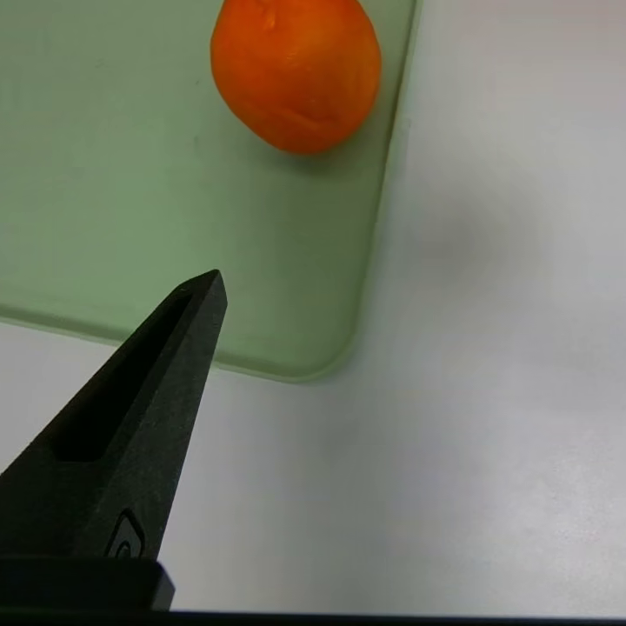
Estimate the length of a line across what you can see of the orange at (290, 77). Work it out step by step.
True size: about 7.2 cm
Edges: (213, 77), (380, 77)
Apparent size = 380 - 213 = 167 px
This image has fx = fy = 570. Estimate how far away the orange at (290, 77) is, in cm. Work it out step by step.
Depth = focal length * true size / apparent size = 570 * 7.2 / 167 = 24.6 cm
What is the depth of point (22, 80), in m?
0.314
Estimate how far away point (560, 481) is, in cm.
27.4
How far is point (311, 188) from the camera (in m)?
0.293
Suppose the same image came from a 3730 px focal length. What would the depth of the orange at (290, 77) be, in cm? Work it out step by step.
Depth = focal length * true size / apparent size = 3730 * 7.2 / 167 = 160.8 cm
